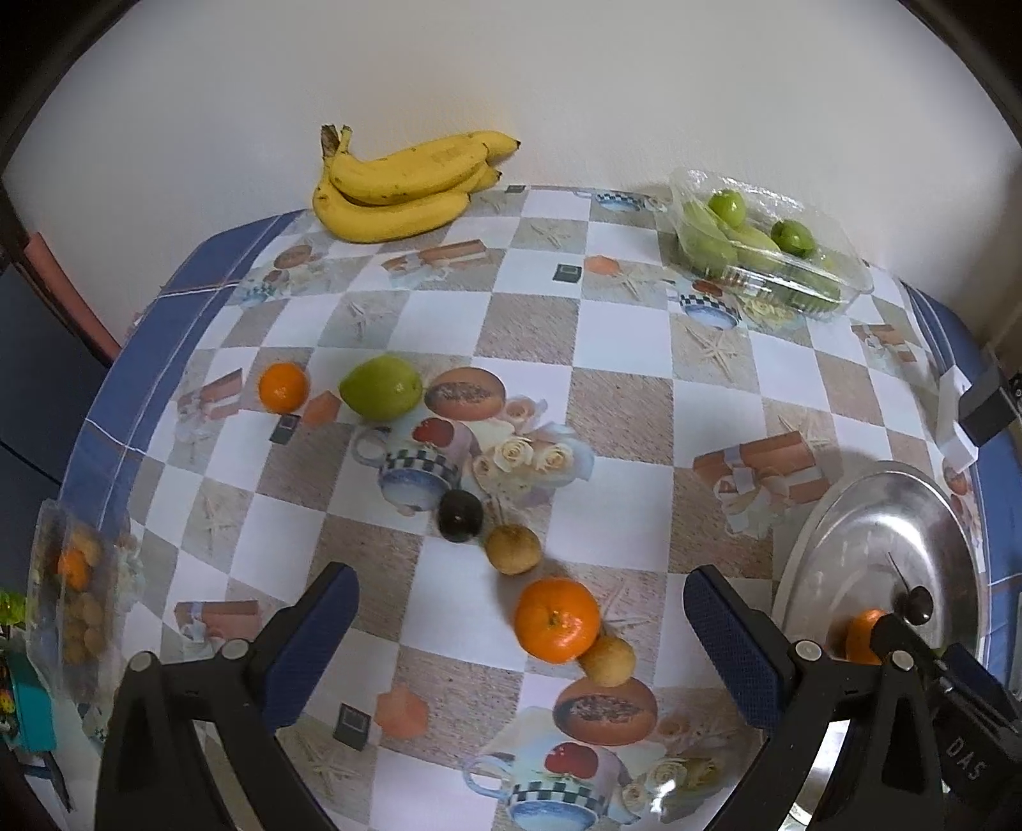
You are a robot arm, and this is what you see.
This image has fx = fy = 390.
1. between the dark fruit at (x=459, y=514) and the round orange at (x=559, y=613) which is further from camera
The dark fruit
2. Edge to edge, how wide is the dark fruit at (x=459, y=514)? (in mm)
About 24 mm
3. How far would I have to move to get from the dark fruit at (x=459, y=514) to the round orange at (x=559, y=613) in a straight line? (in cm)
About 7.0 cm
